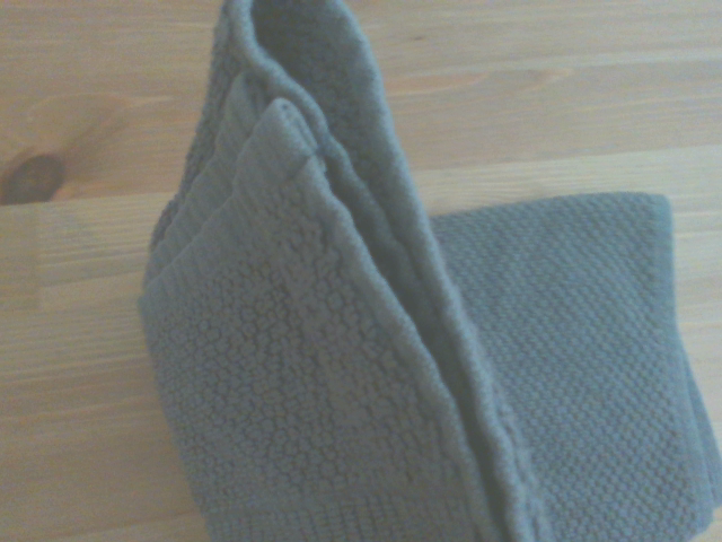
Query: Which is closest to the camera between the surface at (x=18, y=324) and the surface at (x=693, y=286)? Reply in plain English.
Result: The surface at (x=18, y=324), it seems.
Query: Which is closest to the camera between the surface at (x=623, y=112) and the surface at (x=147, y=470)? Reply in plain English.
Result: The surface at (x=147, y=470), it seems.
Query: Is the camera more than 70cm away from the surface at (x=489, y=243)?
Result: no
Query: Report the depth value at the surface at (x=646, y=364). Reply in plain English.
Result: Roughly 31.2cm from the viewpoint.
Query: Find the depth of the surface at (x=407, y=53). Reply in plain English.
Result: The depth is 33.0cm.
